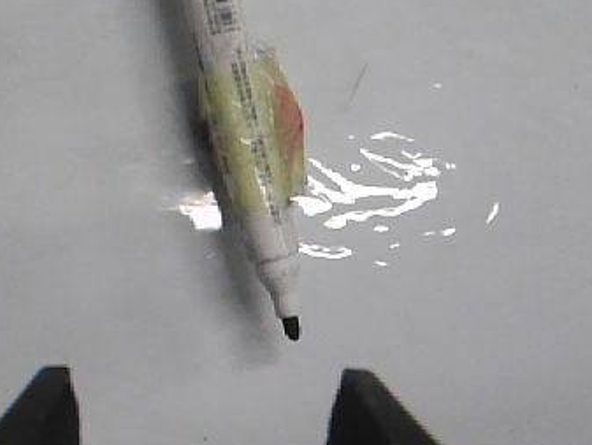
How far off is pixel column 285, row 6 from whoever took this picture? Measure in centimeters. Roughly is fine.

It's about 26 cm away.

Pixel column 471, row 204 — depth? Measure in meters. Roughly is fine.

Roughly 0.28 m.

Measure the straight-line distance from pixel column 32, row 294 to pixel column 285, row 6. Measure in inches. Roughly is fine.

Estimated: 5 in.

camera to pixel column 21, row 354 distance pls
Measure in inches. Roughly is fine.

Somewhere near 10 in.

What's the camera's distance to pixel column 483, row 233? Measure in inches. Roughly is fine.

Around 11 in.

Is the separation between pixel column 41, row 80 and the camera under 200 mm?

No

